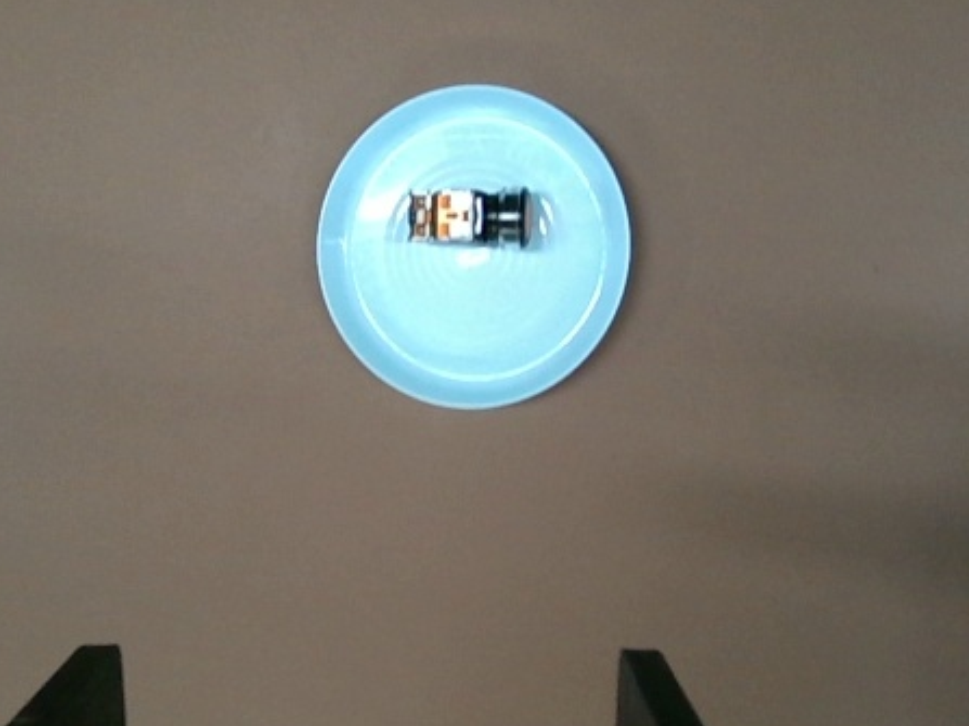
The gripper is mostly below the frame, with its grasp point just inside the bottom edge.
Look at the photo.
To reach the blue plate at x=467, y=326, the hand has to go right.
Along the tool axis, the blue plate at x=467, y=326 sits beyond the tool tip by 0.348m.
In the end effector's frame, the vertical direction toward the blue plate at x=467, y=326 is up.
